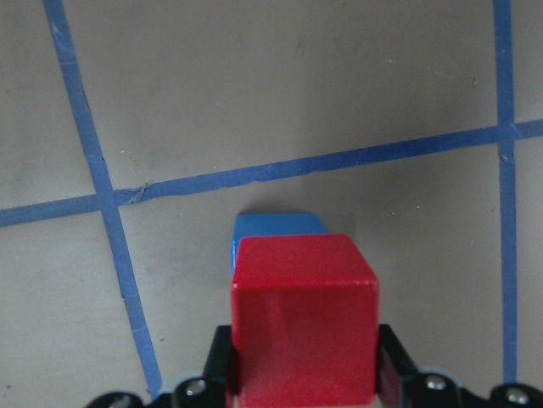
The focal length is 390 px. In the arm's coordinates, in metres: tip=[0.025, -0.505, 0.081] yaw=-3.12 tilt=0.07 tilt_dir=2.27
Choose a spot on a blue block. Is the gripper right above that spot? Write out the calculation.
Blue block: at (283, 223)
Going straight down, the gripper lands at: (302, 346)
Gap right in the image ~ -0.003 m
Gap up in the image ~ 0.037 m
Image right, in the arm's axes = (cos(yaw), sin(yaw)) = (cos(-3.12), sin(-3.12)) = (-1.000, -0.022)
Image up, in the arm's axes = (-sin(yaw), cos(yaw)) = (0.022, -1.000)
Move = gap right * image right + gap up * image up = -0.003 * (-1.000, -0.022) + 0.037 * (0.022, -1.000) = (0.004, -0.037) m
Goal = tip + move = (0.025, -0.505) + (0.004, -0.037) = (0.029, -0.542) m
Distance to move = sqrt(0.004**2 + (-0.037)**2) = 0.037 m
Lined up (within 0.02 m)? 0.037 >= 0.02, so no
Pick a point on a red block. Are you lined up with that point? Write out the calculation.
Red block: at (306, 289)
Going straight down, the gripper lands at: (302, 346)
Gap right in the image ~ 0.000 m
Gap up in the image ~ 0.032 m
Image right, in the arm's axes = (cos(yaw), sin(yaw)) = (cos(-3.12), sin(-3.12)) = (-1.000, -0.022)
Image up, in the arm's axes = (-sin(yaw), cos(yaw)) = (0.022, -1.000)
Move = gap right * image right + gap up * image up = 0.000 * (-1.000, -0.022) + 0.032 * (0.022, -1.000) = (0.001, -0.032) m
Goal = tip + move = (0.025, -0.505) + (0.001, -0.032) = (0.026, -0.537) m
Distance to move = sqrt(0.001**2 + (-0.032)**2) = 0.032 m
Lined up (within 0.02 m)? 0.032 >= 0.02, so no
